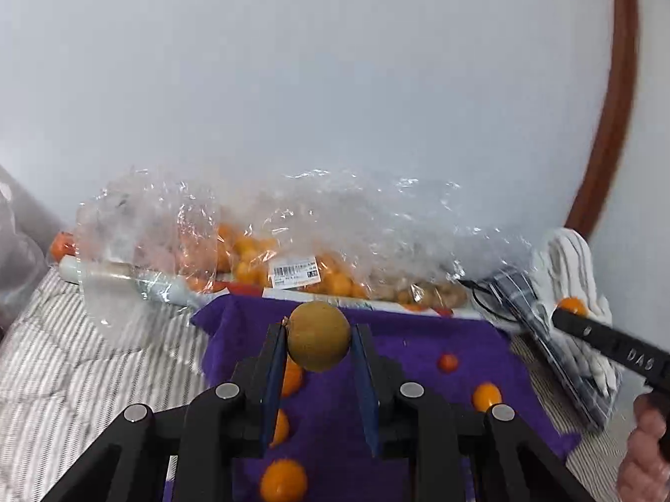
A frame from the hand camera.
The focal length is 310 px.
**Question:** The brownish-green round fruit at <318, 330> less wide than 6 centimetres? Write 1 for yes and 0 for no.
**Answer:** 1

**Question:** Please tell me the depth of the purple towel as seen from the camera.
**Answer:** 18 centimetres

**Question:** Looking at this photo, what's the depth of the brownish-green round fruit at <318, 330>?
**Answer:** 11 centimetres

